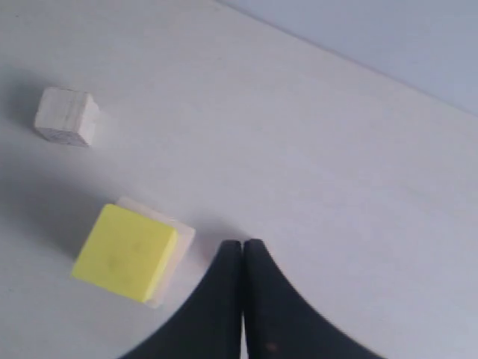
If the small cube at x=67, y=115 slid sideways at a constant speed, which way, right or left, would get it out of the photo sooner?
[A] right
[B] left
B
Would `dist(the small cube at x=67, y=115) > dist(the yellow cube at x=128, y=248)` evaluate to true, with dist measured from the camera?
[A] yes
[B] no
A
Treating the picture as a map oriented with south at the top, which is further south: the yellow cube at x=128, y=248 or the small cube at x=67, y=115?
[A] the yellow cube
[B] the small cube
B
Would shoving the yellow cube at x=128, y=248 leftward bring it closer to the middle of the picture?
[A] no
[B] yes
A
